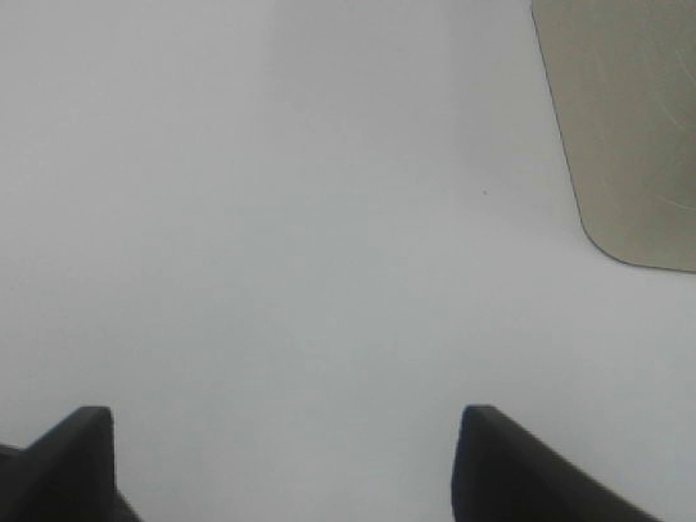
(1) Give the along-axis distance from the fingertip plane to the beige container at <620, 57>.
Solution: Roughly 32.3 cm.
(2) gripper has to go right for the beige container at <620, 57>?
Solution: Yep.
